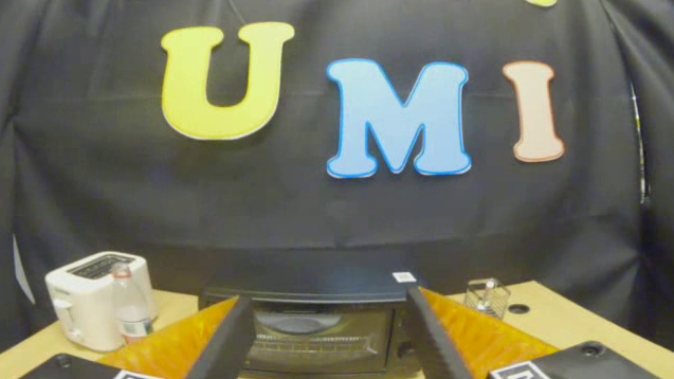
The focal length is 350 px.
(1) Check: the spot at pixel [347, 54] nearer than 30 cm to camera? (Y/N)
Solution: N
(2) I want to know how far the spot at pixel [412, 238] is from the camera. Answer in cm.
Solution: 83.0 cm
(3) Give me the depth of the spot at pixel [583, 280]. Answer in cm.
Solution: 85.1 cm
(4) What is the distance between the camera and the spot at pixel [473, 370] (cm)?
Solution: 8.4 cm
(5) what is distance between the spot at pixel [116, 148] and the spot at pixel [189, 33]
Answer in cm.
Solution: 40.4 cm
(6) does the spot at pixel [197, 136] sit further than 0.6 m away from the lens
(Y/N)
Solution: Y
